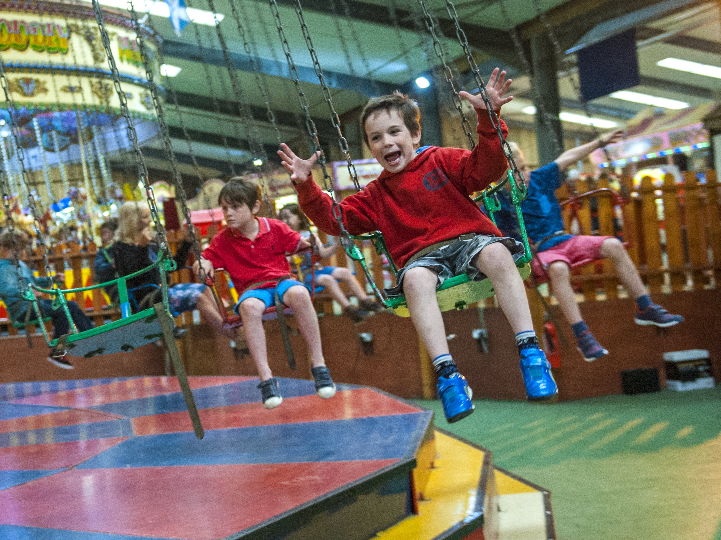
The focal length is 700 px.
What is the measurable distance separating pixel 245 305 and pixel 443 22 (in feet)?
34.0

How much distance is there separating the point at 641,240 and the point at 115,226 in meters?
4.31

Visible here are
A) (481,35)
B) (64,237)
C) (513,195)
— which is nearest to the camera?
(513,195)

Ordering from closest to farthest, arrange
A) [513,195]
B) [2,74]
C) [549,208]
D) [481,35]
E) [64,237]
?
[513,195], [2,74], [549,208], [64,237], [481,35]

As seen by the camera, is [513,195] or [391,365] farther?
[391,365]

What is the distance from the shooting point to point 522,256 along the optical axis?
217 centimetres

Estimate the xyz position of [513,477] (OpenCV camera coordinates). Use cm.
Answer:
(73, 99, 337)

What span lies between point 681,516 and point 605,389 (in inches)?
100

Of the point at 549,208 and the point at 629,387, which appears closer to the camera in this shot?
the point at 549,208

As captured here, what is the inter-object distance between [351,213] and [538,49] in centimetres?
1098

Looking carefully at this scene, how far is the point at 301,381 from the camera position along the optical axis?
14.8 feet

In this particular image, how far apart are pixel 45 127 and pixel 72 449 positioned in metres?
8.75

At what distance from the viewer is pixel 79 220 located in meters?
11.8

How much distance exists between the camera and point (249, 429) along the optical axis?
3.07 m

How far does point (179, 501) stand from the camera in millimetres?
2050

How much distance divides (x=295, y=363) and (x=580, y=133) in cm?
1665

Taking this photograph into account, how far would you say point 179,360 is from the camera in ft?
8.09

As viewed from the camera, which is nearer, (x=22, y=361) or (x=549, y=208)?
(x=549, y=208)

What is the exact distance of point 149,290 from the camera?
4.36m

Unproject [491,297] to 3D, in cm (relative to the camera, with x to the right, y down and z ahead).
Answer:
(92, 19, 496)

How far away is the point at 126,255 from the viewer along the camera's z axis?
4.19 metres

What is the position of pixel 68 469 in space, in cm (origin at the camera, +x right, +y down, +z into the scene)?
(-107, 74, 256)

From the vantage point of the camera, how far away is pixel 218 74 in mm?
16058
